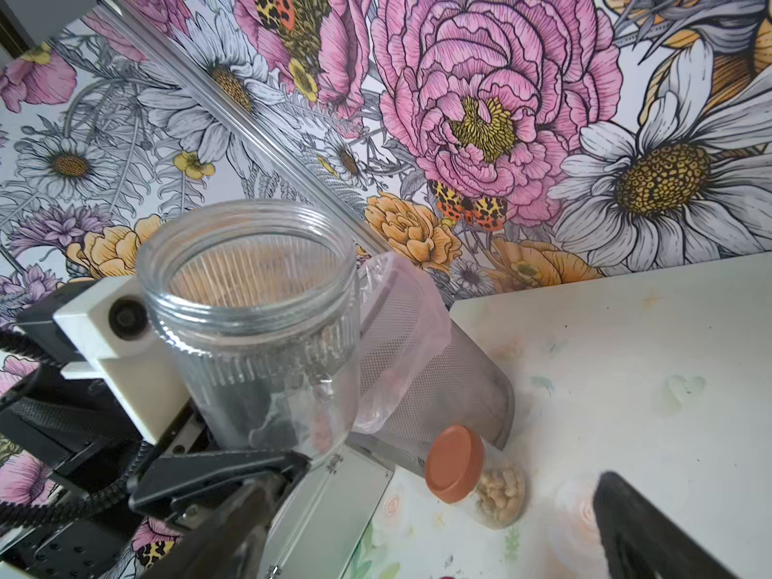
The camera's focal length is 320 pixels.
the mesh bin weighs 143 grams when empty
<question>Is the brown-lidded jar at (460, 471) leftward or rightward of the gripper?</question>
<answer>right</answer>
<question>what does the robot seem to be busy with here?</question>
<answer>handling jars at a table</answer>
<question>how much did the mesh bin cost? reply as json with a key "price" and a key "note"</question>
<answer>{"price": null, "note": "can't tell the price from the photo"}</answer>
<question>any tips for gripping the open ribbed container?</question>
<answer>hold it gently but firmly around the side, since it could crack or slip if it's glass.</answer>
<question>How far is the brown-lidded jar at (460, 471) in front of your fingers, counting only the gripper's forward direction?</question>
<answer>around 189 millimeters</answer>
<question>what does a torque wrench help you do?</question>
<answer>it lets you tighten a bolt or nut to a specific torque so it's neither too loose nor too tight.</answer>
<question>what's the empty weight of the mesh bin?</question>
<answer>143 grams</answer>
